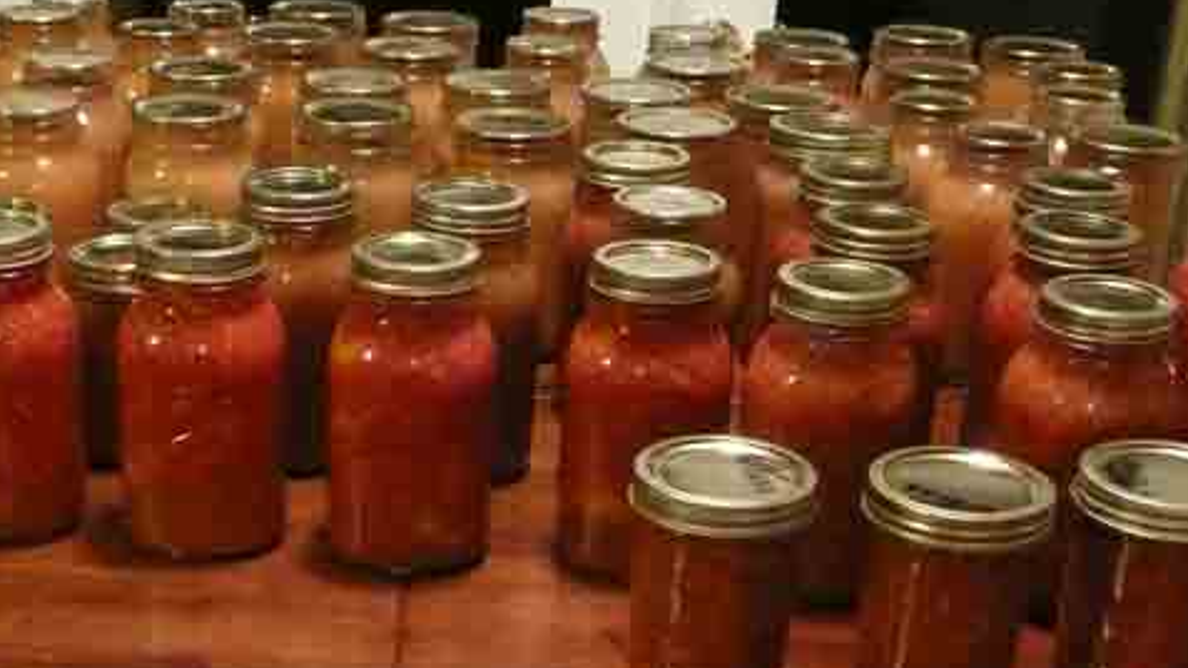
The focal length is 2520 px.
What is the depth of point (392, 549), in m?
1.434
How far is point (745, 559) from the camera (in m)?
1.257
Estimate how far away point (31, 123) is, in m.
1.608
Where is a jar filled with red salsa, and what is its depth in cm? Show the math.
Pixel: (838, 397)
Edges: (830, 604), (840, 260)
Span in pixels = sqrt((840 - 830)^2 + (604 - 260)^2) = 344 px
Physical span: about 18.9 cm
Depth = focal length * physical span / span in pixels = 2520 * 18.9 / 344 = 138.5 cm
